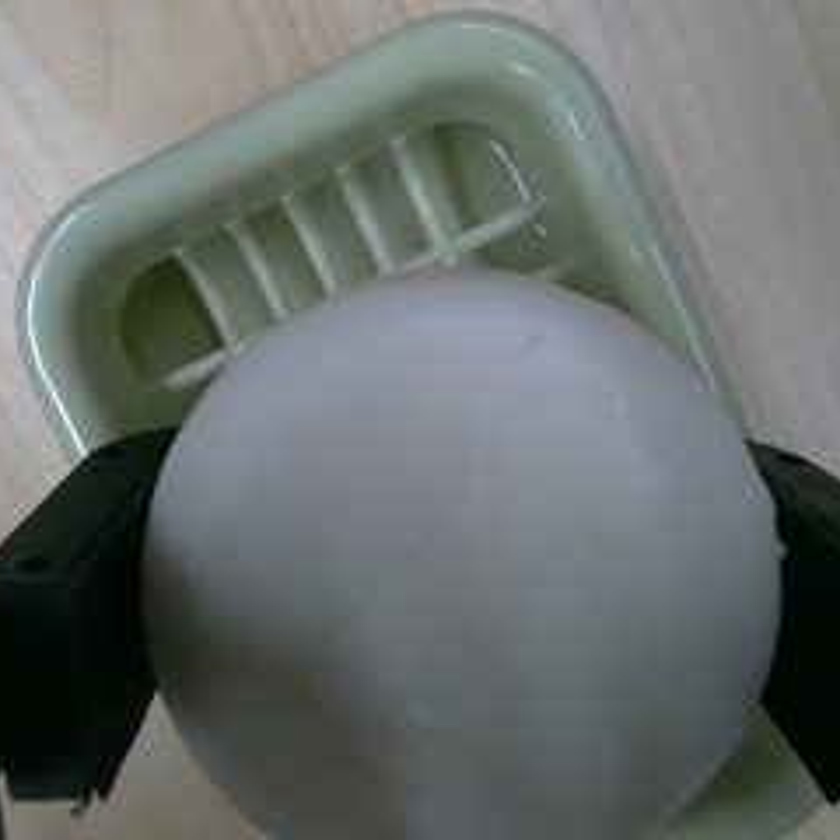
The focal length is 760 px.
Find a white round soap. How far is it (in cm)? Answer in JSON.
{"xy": [463, 586], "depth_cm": 6.7}
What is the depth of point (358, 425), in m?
0.069
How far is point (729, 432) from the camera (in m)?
0.073
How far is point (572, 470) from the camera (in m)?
0.067
